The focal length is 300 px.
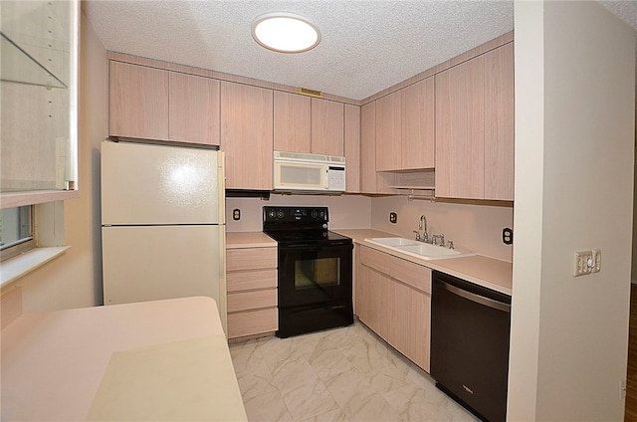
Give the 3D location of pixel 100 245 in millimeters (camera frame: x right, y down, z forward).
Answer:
(-1516, 238, 2111)

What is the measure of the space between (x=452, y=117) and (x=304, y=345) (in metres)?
2.20

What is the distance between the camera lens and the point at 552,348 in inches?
53.1

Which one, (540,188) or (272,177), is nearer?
(540,188)

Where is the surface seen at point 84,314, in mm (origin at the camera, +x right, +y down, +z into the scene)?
(-950, 418, 1233)

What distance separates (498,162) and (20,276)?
233 cm

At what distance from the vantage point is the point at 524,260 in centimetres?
133

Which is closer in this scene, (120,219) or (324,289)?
(120,219)

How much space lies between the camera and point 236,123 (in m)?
2.71

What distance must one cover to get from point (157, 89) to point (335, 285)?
2285 mm

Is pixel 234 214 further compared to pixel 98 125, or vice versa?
pixel 234 214

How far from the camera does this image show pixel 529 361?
1326mm

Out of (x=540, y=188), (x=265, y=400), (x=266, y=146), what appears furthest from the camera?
(x=266, y=146)

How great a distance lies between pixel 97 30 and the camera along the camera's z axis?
1.91 m

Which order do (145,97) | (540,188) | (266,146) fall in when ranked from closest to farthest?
1. (540,188)
2. (145,97)
3. (266,146)

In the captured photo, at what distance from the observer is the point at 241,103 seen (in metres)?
2.71

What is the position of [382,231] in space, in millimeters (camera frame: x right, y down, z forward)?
(761, 242, 3607)

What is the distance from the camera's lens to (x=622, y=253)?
1.61 meters

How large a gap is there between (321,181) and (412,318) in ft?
4.92

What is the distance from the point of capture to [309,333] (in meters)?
2.88

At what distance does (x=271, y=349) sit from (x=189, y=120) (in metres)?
2.04

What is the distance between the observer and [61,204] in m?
1.50

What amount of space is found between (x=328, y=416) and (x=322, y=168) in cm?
206
